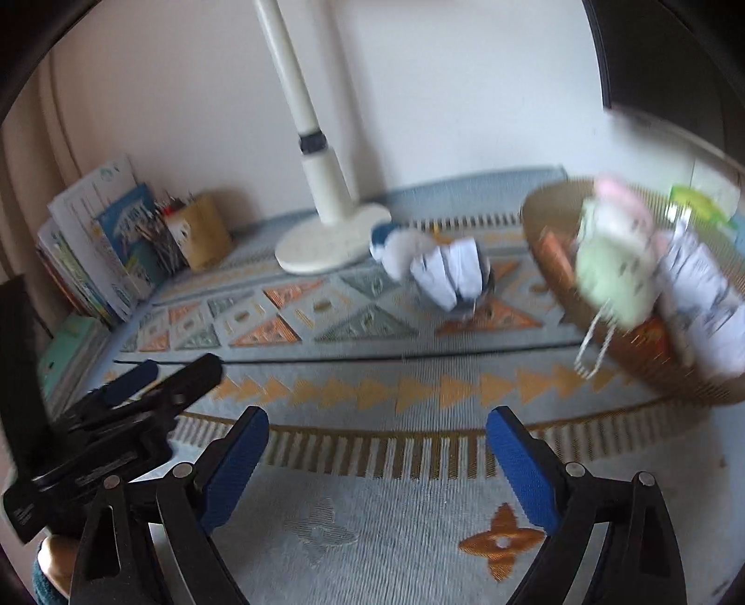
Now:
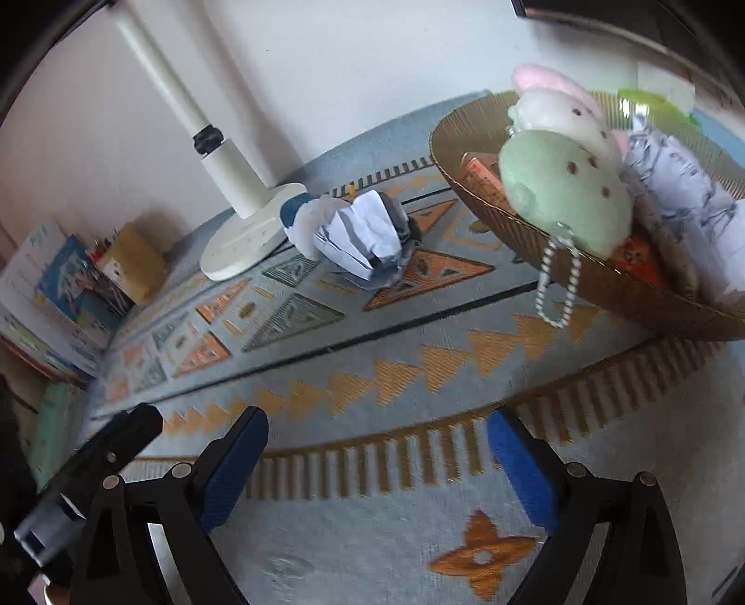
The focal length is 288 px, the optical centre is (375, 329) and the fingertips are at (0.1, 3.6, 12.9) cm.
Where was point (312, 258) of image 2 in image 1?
[397, 279]
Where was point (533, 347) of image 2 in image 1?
[564, 390]
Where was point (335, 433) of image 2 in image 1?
[397, 425]
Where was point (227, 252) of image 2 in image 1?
[306, 249]
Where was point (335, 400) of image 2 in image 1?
[401, 399]
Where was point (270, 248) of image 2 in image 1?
[350, 258]
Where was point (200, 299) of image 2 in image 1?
[270, 284]
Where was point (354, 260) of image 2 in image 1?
[444, 293]
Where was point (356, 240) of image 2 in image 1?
[449, 277]
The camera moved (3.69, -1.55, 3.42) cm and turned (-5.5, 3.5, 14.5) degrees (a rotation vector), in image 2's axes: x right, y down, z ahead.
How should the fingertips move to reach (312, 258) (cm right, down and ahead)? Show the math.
In image 1: (397, 279)
Lens distortion: small
Corrected for the turn = (397, 279) rotated by (5.5, -3.5, -14.5) degrees = (363, 249)
Disparity in x = 363 - 312 = 51 px
Pixels from centre = 363 - 375 = -12 px
Depth = (focal length × move right - pixels from centre × move ahead) / disparity = (288 × 3.69 - (-12) × 3.42) / 51 = (1062.72 - (-41.04)) / 51 = 1103.76 / 51 = 21.6 cm
Right of the camera ≈ -4.9 cm
Down from the camera ≈ -5.6 cm
From the fingertips = (right, down, depth) - fingertips = (-4.9, -5.6, 21.6) - (0.1, 3.6, 12.9) = (-5.0, -9.2, 8.7) cm
Between the fingers? no
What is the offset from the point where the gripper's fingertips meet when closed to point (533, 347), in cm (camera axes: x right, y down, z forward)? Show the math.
In image 1: (564, 390)
Lens distortion: significant, but it mostly cancels in the depth
Corrected for the turn = (564, 390) rotated by (5.5, -3.5, -14.5) degrees = (544, 316)
Disparity in y = 316 - 347 = -31 px
Pixels from centre = 316 - 329 = -13 px
Depth = (focal length × move down - pixels from centre × move ahead) / disparity = (288 × (-1.55) - (-13) × 3.42) / (-31) = (-446.4 - (-44.46)) / (-31) = -401.94 / (-31) = 13.0 cm
Right of the camera ≈ 8.0 cm
Down from the camera ≈ 0.9 cm
From the fingertips = (right, down, depth) - fingertips = (8.0, 0.9, 13.0) - (0.1, 3.6, 12.9) = (7.9, -2.7, 0.1) cm
Between the fingers? no
